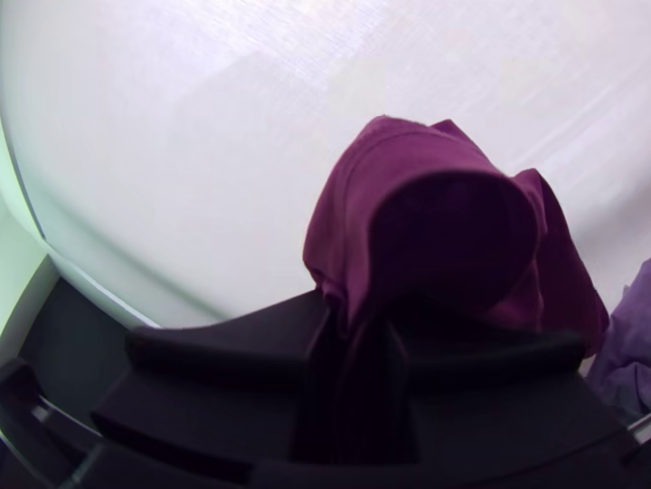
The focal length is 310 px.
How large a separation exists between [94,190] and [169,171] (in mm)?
277

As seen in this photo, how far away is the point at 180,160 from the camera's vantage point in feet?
1.259

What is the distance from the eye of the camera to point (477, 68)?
205 millimetres

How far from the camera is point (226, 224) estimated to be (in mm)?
468

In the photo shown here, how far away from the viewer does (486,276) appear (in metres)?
0.078

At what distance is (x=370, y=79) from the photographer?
0.798ft

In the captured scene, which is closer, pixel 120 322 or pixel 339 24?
pixel 339 24

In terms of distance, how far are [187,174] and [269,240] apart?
158mm

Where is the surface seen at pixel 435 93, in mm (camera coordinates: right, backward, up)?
(95, -236, 131)

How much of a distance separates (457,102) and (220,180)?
30.6 cm

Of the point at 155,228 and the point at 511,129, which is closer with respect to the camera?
the point at 511,129

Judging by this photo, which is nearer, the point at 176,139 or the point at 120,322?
the point at 176,139

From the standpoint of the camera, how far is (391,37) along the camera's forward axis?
208 mm

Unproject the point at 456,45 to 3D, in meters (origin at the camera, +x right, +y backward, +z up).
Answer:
(0.103, -0.196, 0.159)

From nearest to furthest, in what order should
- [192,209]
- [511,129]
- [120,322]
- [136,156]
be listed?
[511,129] < [136,156] < [192,209] < [120,322]

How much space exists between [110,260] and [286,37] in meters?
0.853

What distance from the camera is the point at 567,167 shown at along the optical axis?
0.788 ft

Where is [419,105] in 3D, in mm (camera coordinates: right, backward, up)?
(83, -250, 124)

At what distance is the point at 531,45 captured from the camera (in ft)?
0.563

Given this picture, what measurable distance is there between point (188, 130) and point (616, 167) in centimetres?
49.9

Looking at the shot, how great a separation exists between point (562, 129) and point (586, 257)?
20.2 cm

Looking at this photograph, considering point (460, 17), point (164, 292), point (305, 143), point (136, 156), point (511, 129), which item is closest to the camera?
point (460, 17)

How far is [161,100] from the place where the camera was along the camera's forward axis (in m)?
0.309
